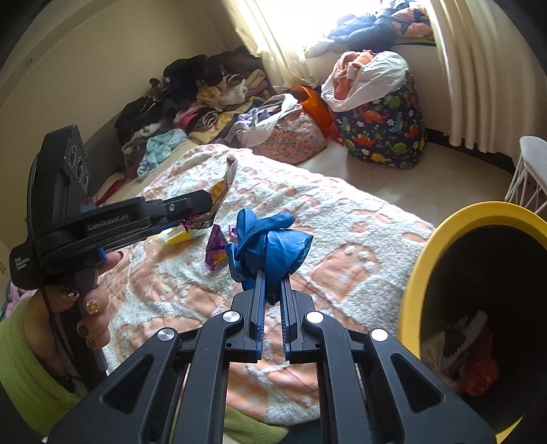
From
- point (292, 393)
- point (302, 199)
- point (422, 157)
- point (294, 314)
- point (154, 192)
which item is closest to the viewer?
point (294, 314)

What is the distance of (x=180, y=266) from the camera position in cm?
31.0

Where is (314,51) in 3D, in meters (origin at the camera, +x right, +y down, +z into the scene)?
(0.318, -1.309, 1.157)

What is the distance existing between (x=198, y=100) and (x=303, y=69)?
0.866 m

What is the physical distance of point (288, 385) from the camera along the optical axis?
149 millimetres

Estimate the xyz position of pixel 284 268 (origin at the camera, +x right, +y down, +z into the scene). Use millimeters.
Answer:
(7, 24, 112)

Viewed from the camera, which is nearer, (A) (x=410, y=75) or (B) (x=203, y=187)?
(B) (x=203, y=187)

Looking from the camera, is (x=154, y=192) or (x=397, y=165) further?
(x=397, y=165)

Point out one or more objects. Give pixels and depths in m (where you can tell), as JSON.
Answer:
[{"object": "yellow-rimmed bin", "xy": [427, 246], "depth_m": 0.157}, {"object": "crumpled blue glove", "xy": [270, 246], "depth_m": 0.118}, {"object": "wrapper", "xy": [222, 186], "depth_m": 0.179}, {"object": "green sleeve", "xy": [21, 359]}]

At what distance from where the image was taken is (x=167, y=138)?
128.3 centimetres

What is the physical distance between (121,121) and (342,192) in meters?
1.949

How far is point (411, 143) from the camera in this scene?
84.2cm

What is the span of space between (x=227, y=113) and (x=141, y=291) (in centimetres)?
157.8

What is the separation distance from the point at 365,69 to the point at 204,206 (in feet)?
3.183

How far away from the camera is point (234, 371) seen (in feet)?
0.546

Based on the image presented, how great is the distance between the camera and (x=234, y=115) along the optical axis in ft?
4.943

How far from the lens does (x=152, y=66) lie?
1541 millimetres

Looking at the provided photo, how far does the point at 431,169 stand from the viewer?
86.7 centimetres
